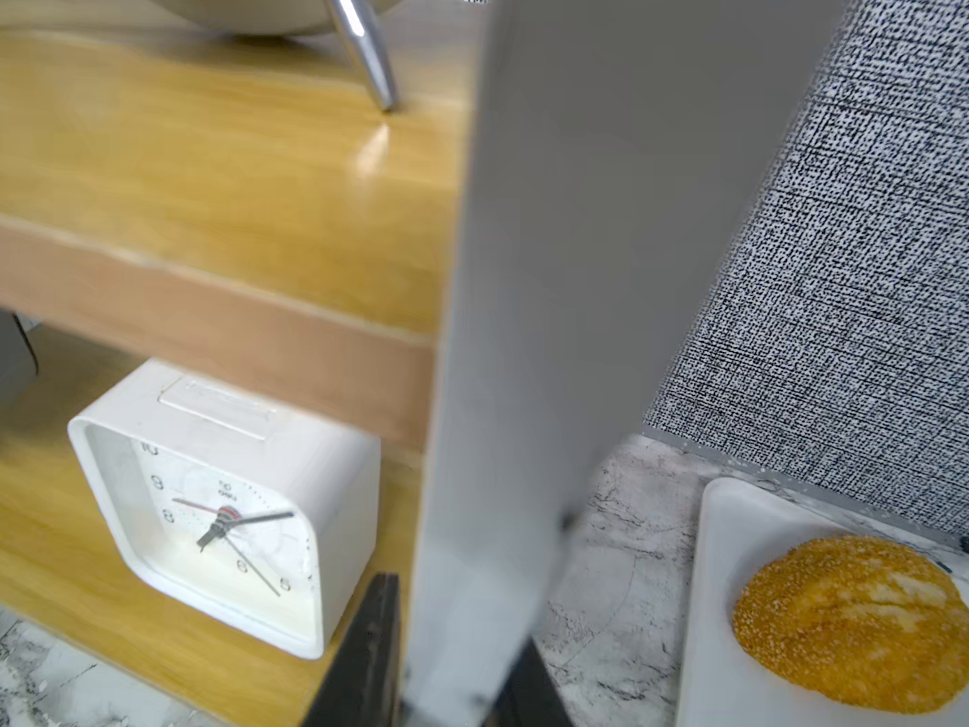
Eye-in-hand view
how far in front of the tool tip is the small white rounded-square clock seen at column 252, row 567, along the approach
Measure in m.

0.052 meters

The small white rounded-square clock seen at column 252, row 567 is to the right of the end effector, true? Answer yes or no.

No

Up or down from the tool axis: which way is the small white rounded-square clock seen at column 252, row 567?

Down

